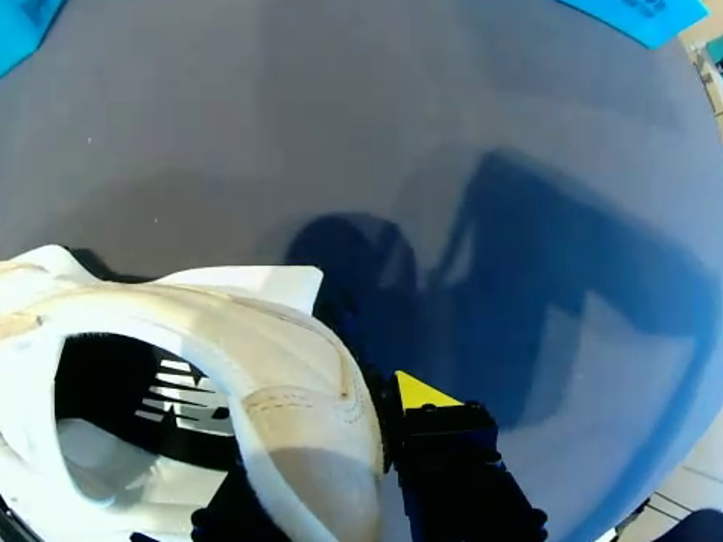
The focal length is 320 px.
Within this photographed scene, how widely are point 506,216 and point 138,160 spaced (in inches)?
9.03

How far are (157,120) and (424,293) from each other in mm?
193

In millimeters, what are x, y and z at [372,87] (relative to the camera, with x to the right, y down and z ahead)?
(6, -111, 170)

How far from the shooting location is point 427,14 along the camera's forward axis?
17.7cm

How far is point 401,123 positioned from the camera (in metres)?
0.173

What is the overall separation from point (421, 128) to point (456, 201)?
0.159ft

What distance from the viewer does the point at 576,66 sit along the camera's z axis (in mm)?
198

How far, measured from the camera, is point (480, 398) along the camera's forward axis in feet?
0.585

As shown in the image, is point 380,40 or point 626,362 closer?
point 380,40

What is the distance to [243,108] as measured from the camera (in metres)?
0.159

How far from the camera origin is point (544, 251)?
0.186m

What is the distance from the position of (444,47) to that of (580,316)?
0.710 ft

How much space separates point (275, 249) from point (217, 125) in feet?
0.269

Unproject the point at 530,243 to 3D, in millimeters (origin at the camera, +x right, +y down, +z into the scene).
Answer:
(109, -17, 185)

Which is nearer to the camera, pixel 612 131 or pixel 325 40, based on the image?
pixel 325 40

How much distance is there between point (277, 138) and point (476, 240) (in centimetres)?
12.8

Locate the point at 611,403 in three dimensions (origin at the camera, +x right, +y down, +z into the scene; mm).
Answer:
(216, 119, 198)

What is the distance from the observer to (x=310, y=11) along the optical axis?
6.49 inches

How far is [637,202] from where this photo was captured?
0.670 feet

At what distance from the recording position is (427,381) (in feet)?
0.570

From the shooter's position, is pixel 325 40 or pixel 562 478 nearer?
pixel 325 40
